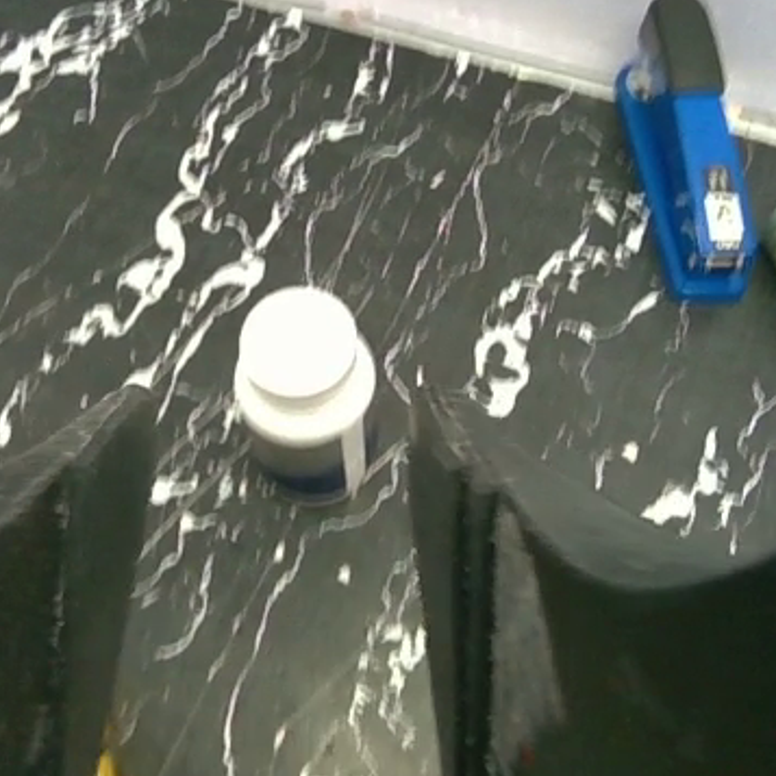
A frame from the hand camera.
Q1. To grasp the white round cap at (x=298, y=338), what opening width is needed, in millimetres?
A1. about 38 millimetres

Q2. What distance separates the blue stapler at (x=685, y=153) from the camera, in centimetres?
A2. about 37.6 centimetres

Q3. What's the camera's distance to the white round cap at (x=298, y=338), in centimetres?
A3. about 28.2 centimetres

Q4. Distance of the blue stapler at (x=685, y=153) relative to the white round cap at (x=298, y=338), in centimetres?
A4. about 20.7 centimetres

